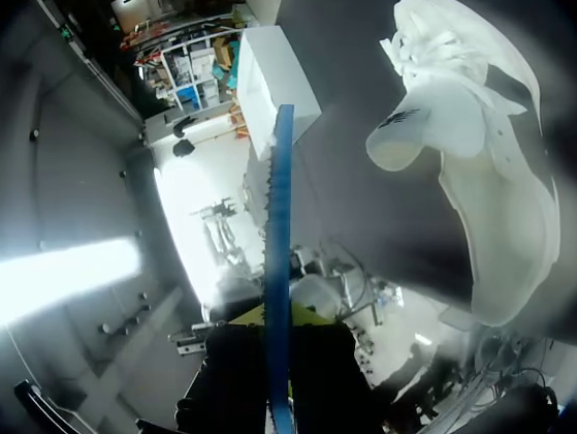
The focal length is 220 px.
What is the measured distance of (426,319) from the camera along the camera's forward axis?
51.06 inches

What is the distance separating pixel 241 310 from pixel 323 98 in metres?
0.411

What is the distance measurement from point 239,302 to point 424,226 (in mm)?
269

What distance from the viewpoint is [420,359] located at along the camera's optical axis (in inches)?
55.27

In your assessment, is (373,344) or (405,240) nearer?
(405,240)

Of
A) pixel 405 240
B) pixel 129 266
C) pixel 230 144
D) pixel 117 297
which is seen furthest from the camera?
pixel 230 144

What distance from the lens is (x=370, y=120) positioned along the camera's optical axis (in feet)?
1.005

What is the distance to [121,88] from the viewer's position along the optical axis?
9.520 ft

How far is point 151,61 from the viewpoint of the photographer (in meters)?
2.179

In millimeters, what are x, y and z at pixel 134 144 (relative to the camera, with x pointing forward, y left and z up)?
(3991, 3597, 1745)

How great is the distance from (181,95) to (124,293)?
3803mm

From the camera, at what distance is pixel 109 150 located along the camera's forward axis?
3.040 m

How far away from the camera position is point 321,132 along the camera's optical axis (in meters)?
0.470

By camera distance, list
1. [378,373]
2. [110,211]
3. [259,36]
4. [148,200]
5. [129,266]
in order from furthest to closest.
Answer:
[148,200]
[110,211]
[378,373]
[129,266]
[259,36]

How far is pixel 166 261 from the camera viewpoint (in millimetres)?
3956

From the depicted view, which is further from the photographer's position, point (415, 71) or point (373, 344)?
point (373, 344)

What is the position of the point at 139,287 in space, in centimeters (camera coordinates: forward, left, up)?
(288.5, 247.7, -116.5)

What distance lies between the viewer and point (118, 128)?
10.397 feet

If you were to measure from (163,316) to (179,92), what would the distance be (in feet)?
13.852

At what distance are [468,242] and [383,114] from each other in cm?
21.0

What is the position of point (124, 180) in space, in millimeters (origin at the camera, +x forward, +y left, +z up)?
(3536, 3383, 787)

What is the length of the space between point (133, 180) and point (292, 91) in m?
4.929

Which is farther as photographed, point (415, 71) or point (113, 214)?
point (113, 214)
